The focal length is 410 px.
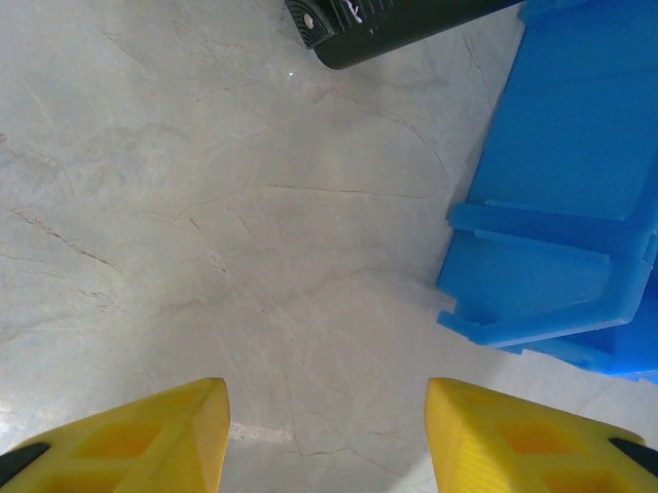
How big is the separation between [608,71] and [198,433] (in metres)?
0.234

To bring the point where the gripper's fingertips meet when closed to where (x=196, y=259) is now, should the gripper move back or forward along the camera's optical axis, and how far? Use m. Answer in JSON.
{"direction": "forward", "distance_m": 0.098}

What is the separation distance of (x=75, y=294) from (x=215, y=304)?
0.060 metres

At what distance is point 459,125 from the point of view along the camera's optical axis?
24.8cm

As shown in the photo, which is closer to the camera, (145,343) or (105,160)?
(105,160)

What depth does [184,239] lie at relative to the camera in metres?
0.186

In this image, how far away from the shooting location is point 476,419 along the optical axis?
2.72 inches

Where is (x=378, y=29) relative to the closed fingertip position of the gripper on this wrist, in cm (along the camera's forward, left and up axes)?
(4.6, -1.9, 11.1)

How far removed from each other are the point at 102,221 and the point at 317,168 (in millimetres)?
103

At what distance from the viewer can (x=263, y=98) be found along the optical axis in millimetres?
190

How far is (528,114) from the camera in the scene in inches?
9.18

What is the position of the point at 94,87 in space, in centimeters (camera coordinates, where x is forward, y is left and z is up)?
(15.9, 9.1, 6.4)

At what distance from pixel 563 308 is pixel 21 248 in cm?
22.9

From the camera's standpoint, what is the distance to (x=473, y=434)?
6.6 centimetres

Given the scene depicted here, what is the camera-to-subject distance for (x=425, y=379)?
276mm

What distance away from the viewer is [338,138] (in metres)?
0.212

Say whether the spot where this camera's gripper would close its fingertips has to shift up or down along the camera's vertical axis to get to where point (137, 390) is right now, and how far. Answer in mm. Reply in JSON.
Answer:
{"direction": "down", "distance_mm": 32}

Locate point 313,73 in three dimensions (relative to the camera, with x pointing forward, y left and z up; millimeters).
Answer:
(199, 5, 86)

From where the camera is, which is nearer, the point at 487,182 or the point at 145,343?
the point at 145,343

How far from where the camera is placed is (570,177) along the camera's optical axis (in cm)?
19.6

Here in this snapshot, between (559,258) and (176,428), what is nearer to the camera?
(176,428)

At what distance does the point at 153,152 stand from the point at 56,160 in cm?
3.7

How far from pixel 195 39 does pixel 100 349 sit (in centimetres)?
14.2

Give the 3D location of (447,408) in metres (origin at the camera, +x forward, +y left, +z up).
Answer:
(0.078, -0.024, -0.031)

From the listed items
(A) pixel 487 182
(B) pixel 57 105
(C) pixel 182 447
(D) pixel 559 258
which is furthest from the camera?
(A) pixel 487 182

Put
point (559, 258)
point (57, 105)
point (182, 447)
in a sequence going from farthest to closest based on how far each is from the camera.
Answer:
1. point (559, 258)
2. point (57, 105)
3. point (182, 447)

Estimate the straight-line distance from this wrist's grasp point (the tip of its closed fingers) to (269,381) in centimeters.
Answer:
13.7
